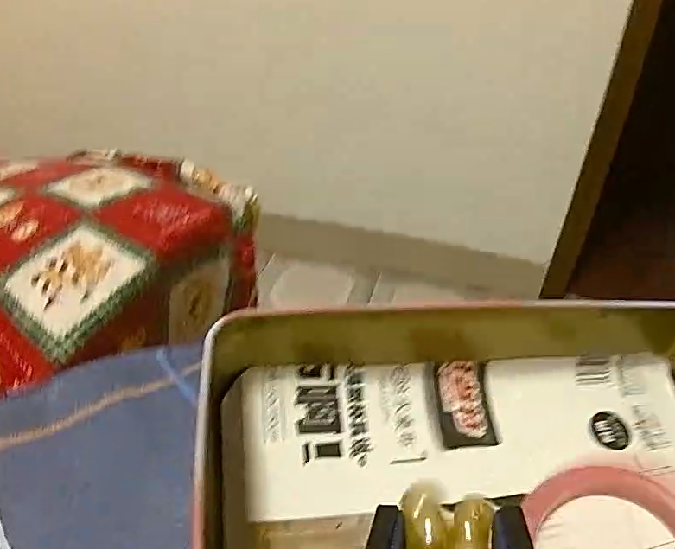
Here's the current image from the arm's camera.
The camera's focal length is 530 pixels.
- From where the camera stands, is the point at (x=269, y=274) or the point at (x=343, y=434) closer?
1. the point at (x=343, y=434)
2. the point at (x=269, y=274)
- 1
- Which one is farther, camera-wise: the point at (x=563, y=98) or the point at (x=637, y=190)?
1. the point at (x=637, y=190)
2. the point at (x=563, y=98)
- 1
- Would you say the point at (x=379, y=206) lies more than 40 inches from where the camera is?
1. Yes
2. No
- 1
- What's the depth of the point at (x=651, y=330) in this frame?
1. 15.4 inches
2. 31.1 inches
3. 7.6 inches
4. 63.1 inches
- 3
